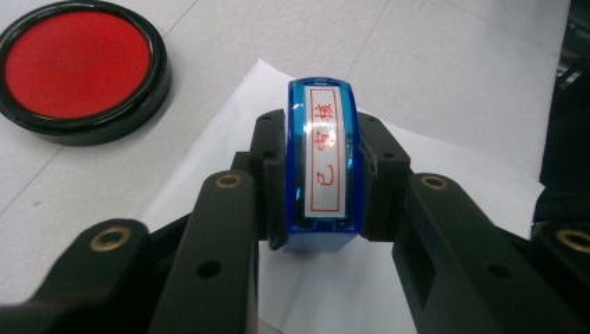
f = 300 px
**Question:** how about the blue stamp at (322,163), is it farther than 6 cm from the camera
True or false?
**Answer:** True

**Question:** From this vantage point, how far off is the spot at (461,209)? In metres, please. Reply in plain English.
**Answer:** From where the picture was taken, the spot at (461,209) is about 0.067 m away.

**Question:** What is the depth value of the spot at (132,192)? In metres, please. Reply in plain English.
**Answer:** The estimated depth of the spot at (132,192) from the camera is 0.122 m.

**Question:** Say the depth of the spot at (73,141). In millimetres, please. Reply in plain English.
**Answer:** The spot at (73,141) appears at a camera distance of 121 mm.

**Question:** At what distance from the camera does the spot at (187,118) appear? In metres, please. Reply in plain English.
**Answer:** The camera sees the spot at (187,118) at a depth of 0.136 m.

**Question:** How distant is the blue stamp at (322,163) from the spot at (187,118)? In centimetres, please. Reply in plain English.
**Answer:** The real-world distance between the spot at (187,118) and the blue stamp at (322,163) is approximately 7.6 cm.

